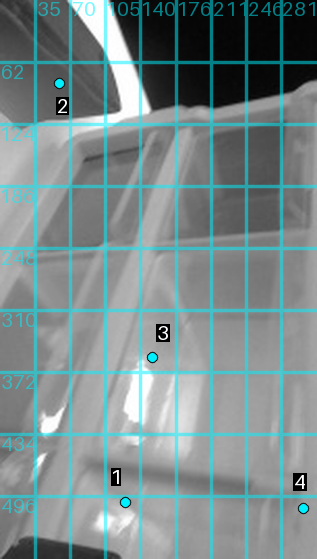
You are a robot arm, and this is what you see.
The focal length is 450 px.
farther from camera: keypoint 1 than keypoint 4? yep
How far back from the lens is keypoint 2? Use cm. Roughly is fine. 8 cm
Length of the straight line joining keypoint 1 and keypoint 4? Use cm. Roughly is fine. 7 cm
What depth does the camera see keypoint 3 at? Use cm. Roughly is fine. 21 cm
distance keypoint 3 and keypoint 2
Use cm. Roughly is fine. 15 cm
